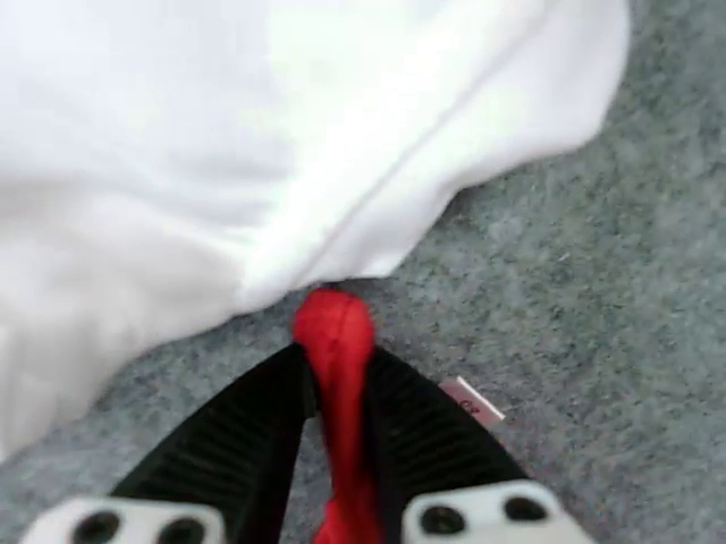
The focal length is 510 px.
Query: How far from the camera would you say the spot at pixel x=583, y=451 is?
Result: roughly 16.4 cm
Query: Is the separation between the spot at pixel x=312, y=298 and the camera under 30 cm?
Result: yep
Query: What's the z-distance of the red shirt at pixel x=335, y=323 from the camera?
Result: roughly 12.0 cm
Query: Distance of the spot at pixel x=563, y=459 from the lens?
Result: roughly 16.4 cm
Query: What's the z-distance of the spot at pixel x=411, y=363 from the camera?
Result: roughly 14.8 cm
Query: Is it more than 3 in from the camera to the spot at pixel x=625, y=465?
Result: yep
